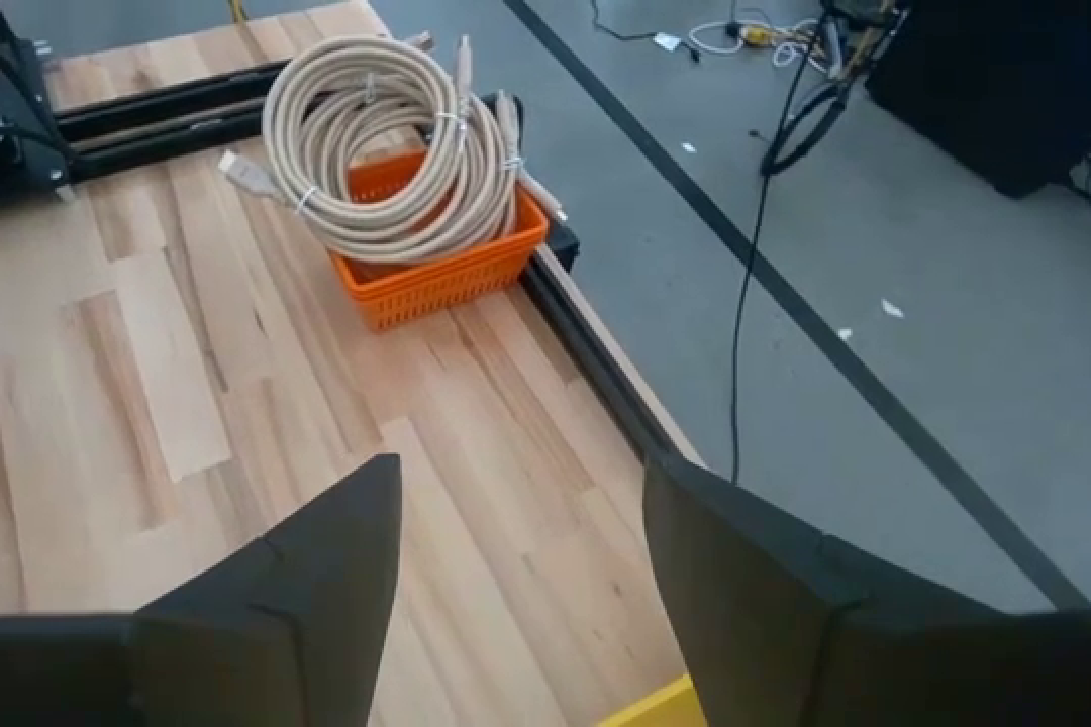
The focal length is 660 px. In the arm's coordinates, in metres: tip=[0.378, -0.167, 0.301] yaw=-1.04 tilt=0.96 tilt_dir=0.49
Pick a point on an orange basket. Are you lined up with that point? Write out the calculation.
Orange basket: pixel (399, 293)
Where the gripper would land if lowered straight down: (456, 713)
Error right in the image ~ -0.046 m
Error up in the image ~ 0.254 m
Image right, in the arm's axes = (cos(yaw), sin(yaw)) = (cos(-1.04), sin(-1.04)) = (0.506, -0.862)
Image up, in the arm's axes = (-sin(yaw), cos(yaw)) = (0.862, 0.506)
Move = error right * image right + error up * image up = -0.046 * (0.506, -0.862) + 0.254 * (0.862, 0.506) = (0.196, 0.168) m
New position = tip + move = (0.378, -0.167) + (0.196, 0.168) = (0.574, 0.001) m
Length of the move = sqrt(0.196**2 + 0.168**2) = 0.258 m
Lined up (within 0.02 m)? 0.258 >= 0.02, so no
